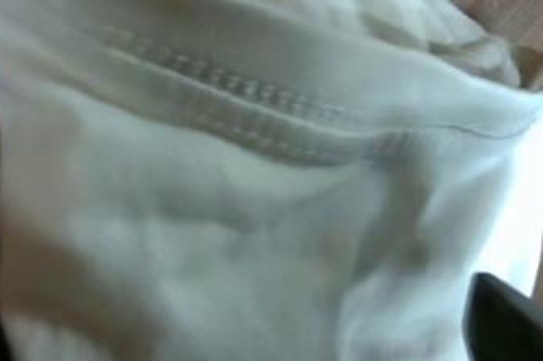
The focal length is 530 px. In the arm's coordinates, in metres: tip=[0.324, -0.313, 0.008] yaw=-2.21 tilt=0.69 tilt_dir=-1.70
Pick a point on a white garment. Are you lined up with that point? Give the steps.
White garment: at (290, 150)
Spot straight below the gripper: (261, 295)
Offset right in the picture ≈ 0.007 m
Offset up in the picture ≈ 0.025 m
Picture right, in the arm's axes = (cos(yaw), sin(yaw)) = (cos(-2.21), sin(-2.21)) = (-0.597, -0.803)
Picture up, in the arm's axes = (-sin(yaw), cos(yaw)) = (0.803, -0.597)
Move = offset right × picture right + offset up × picture up = 0.007 × (-0.597, -0.803) + 0.025 × (0.803, -0.597) = (0.016, -0.021) m
New position = tip + move = (0.324, -0.313) + (0.016, -0.021) = (0.340, -0.334) m
Distance to move = √(0.016² + (-0.021)²) = 0.026 m
Lined up (within 0.02 m)? 0.026 ≥ 0.02, so no
